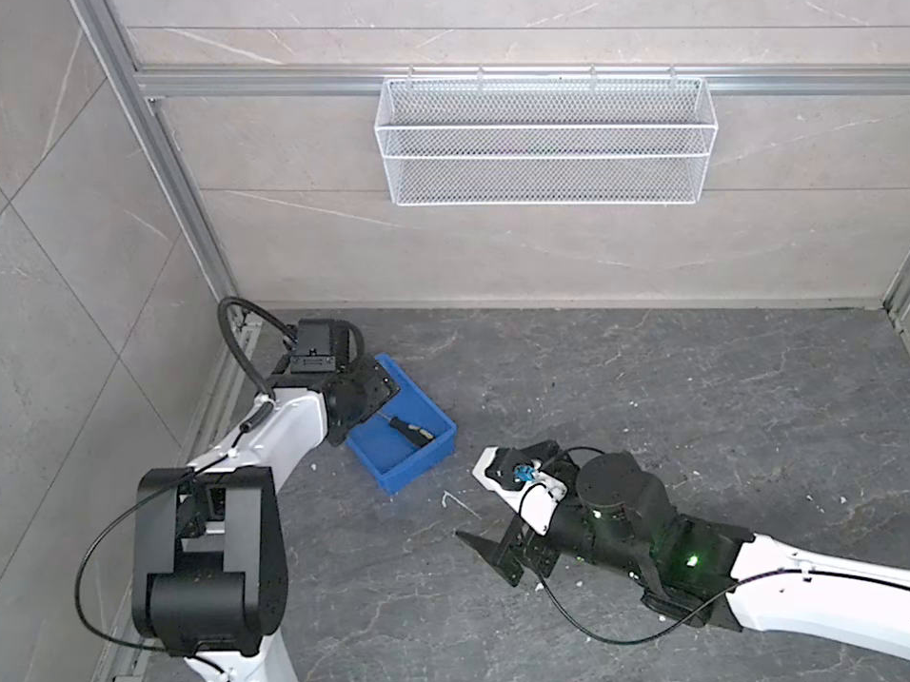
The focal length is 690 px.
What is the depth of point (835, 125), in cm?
100.9
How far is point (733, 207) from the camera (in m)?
1.113
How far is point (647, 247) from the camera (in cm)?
118.6
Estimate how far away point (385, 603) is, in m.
0.895
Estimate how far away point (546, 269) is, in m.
1.208
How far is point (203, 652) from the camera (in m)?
0.525
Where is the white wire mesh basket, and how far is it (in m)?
(428, 152), 1.026 m
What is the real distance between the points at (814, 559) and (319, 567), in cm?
64.9
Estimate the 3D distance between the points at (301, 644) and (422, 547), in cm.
18.9
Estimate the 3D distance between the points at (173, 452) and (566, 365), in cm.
63.9
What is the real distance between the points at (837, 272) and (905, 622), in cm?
87.4
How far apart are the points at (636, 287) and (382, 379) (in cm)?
53.5
